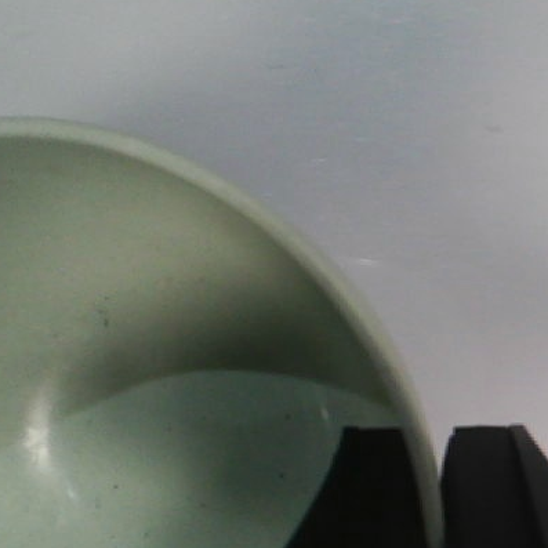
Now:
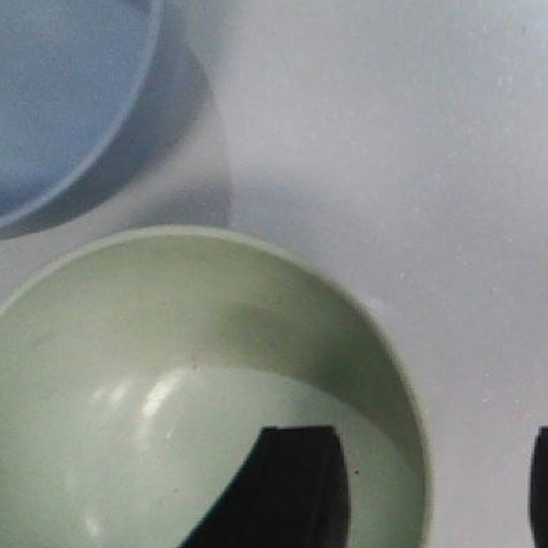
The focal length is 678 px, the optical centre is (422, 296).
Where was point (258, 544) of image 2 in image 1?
on the gripper
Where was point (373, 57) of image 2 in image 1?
out of view
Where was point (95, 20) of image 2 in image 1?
out of view
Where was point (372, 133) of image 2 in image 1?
out of view
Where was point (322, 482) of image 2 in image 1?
on the gripper
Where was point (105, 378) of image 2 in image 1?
out of view
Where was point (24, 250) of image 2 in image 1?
out of view
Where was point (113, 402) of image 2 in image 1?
out of view
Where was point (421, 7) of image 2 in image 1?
out of view
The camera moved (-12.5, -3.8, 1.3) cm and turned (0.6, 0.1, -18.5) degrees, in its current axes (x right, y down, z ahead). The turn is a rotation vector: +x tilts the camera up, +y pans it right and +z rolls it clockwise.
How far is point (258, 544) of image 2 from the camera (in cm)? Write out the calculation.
In image 1: it moves with the camera, so can't triangulate
Depth ≈ 8.2 cm
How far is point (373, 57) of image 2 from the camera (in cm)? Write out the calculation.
In image 1: out of view, so can't triangulate
Depth ≈ 23.2 cm
